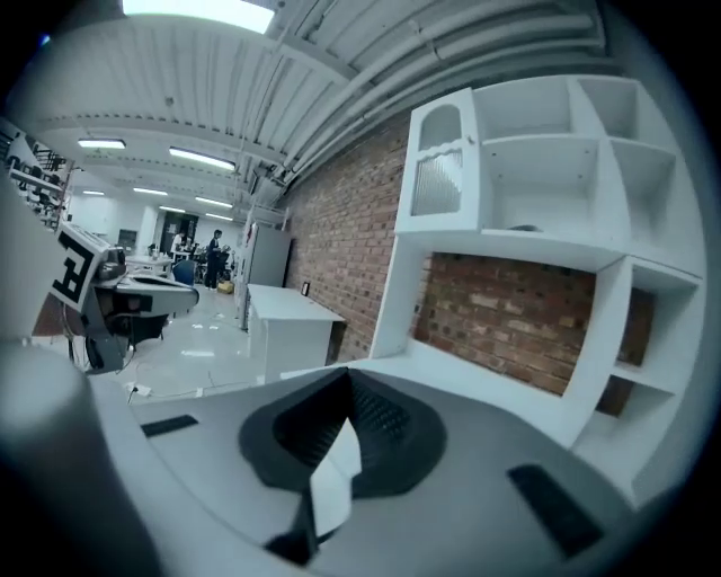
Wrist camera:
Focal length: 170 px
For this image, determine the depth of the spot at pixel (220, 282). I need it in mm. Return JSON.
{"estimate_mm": 3738}

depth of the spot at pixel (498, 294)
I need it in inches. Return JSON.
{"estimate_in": 22.7}

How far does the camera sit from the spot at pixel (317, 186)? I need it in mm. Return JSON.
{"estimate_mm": 2041}

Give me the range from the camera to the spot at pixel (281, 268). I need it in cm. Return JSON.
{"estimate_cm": 233.1}

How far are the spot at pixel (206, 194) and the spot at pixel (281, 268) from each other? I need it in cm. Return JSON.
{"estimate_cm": 400.6}

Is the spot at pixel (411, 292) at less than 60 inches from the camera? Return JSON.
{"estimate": true}

